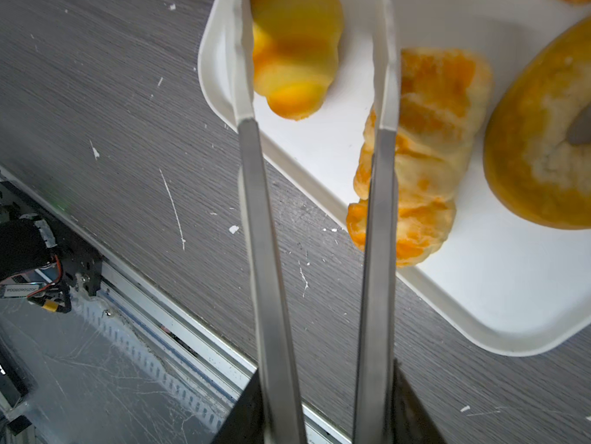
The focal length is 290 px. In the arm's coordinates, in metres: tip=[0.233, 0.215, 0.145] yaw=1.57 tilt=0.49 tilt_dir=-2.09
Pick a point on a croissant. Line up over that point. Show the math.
Croissant: at (296, 33)
Spot straight below the gripper: (401, 245)
Gap right in the image ≈ -0.049 m
Gap up in the image ≈ 0.120 m
Image right, in the arm's axes = (cos(yaw), sin(yaw)) = (cos(1.57), sin(1.57)) = (0.001, 1.000)
Image up, in the arm's axes = (-sin(yaw), cos(yaw)) = (-1.000, 0.001)
Move = gap right × image right + gap up × image up = -0.049 × (0.001, 1.000) + 0.120 × (-1.000, 0.001) = (-0.120, -0.049) m
Goal = tip + move = (0.233, 0.215) + (-0.120, -0.049) = (0.113, 0.166) m
Length of the move = √((-0.120)² + (-0.049)²) = 0.130 m
Lined up before the move (within 0.02 m)? 0.130 ≥ 0.02, so no
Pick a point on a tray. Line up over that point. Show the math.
Tray: at (516, 305)
Spot straight below the gripper: (401, 245)
Gap right in the image ≈ 0.076 m
Gap up in the image ≈ -0.028 m
Image right, in the arm's axes = (cos(yaw), sin(yaw)) = (cos(1.57), sin(1.57)) = (0.001, 1.000)
Image up, in the arm's axes = (-sin(yaw), cos(yaw)) = (-1.000, 0.001)
Move = gap right × image right + gap up × image up = 0.076 × (0.001, 1.000) + (-0.028) × (-1.000, 0.001) = (0.028, 0.076) m
Goal = tip + move = (0.233, 0.215) + (0.028, 0.076) = (0.261, 0.291) m
Length of the move = √(0.028² + 0.076²) = 0.081 m
Lined up before the move (within 0.02 m)? 0.081 ≥ 0.02, so no
